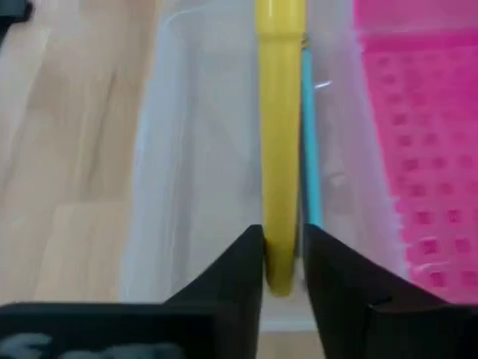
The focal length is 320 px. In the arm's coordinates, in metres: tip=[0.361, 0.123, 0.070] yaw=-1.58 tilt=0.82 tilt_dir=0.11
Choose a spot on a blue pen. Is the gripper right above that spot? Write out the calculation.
Blue pen: pixel (307, 130)
Spot straight below the gripper: (281, 236)
Gap right in the image ~ 0.017 m
Gap up in the image ~ 0.088 m
Image right, in the arm's axes = (cos(yaw), sin(yaw)) = (cos(-1.58), sin(-1.58)) = (-0.009, -1.000)
Image up, in the arm's axes = (-sin(yaw), cos(yaw)) = (1.000, -0.009)
Move = gap right * image right + gap up * image up = 0.017 * (-0.009, -1.000) + 0.088 * (1.000, -0.009) = (0.088, -0.018) m
New position = tip + move = (0.361, 0.123) + (0.088, -0.018) = (0.449, 0.105) m
Length of the move = sqrt(0.088**2 + (-0.018)**2) = 0.090 m
Lined up (within 0.02 m)? 0.090 >= 0.02, so no
